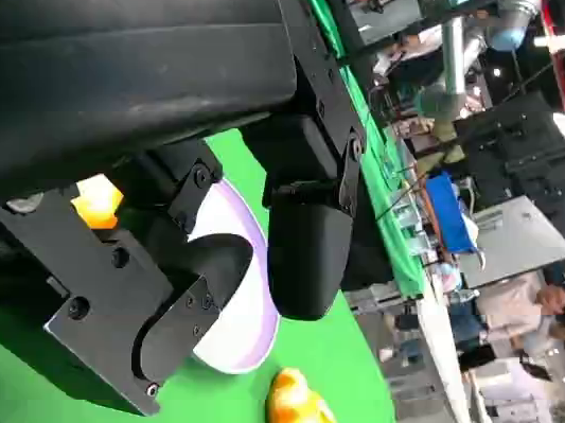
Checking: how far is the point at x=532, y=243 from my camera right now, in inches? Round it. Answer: about 64 inches
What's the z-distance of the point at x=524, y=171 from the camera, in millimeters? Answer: about 2438 millimeters
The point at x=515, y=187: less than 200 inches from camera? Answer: yes
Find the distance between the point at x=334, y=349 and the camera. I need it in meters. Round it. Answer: about 0.62 meters
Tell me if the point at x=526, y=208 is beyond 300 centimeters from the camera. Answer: no
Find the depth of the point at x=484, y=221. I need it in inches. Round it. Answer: about 70 inches
